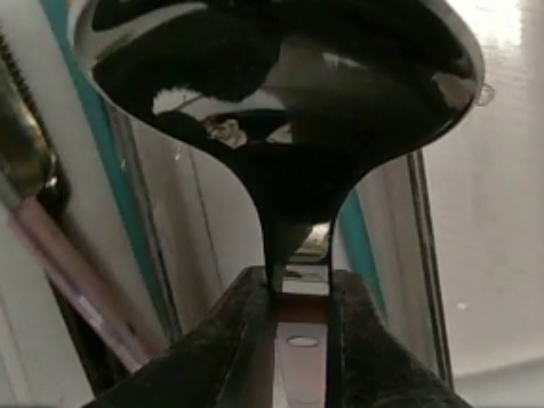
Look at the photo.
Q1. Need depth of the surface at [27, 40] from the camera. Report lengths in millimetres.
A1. 257 mm

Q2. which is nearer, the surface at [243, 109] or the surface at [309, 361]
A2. the surface at [243, 109]

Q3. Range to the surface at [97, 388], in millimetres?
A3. 284 mm

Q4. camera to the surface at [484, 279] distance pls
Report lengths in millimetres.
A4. 288 mm

